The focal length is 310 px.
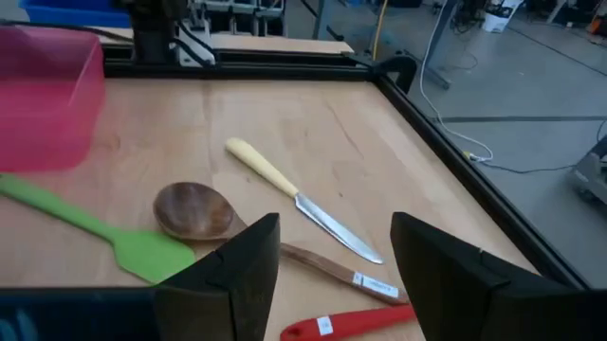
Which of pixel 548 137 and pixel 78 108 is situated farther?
pixel 548 137

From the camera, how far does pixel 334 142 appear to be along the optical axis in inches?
16.10

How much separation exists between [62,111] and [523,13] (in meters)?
6.67

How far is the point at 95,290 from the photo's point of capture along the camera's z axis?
3.5 centimetres

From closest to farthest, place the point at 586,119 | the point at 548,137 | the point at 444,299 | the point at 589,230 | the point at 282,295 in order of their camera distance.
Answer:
the point at 444,299 → the point at 282,295 → the point at 589,230 → the point at 548,137 → the point at 586,119

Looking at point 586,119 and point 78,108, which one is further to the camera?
point 586,119

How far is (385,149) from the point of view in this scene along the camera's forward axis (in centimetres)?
41.9

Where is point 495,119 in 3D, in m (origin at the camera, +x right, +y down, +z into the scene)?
(1.549, -0.428, 2.482)

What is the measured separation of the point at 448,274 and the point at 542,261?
31.8 cm

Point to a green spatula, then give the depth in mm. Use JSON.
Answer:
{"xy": [133, 248], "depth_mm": 248}

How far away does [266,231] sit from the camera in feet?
0.29

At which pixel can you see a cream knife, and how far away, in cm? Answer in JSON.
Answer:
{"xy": [266, 170], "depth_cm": 33.4}

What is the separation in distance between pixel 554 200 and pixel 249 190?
2.19 m

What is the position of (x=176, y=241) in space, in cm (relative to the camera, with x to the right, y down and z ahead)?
(-10.9, 5.9, 26.2)

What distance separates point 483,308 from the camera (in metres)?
0.06

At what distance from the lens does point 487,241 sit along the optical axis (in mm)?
326

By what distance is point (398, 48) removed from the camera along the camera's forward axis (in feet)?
10.15

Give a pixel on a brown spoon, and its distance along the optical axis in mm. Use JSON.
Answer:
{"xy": [194, 210], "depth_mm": 271}

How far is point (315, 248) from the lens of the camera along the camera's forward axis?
0.28 m

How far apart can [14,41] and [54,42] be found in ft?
0.13
